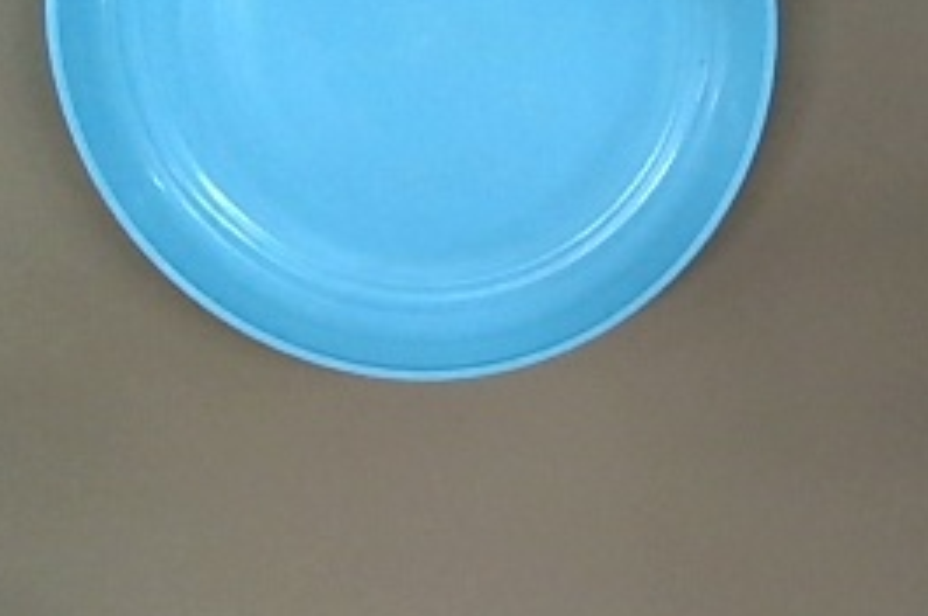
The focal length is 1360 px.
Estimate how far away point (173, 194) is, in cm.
39.4
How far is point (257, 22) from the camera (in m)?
0.38
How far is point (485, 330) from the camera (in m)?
0.42
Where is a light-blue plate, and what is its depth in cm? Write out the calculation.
Location: (418, 1)
Opposite edges: (47, 10), (775, 10)
Size in pixels = 775 - 47 = 728 px
Physical size ≈ 19.8 cm
Depth = focal length × physical size / size in pixels = 1360 × 19.8 / 728 = 37.0 cm
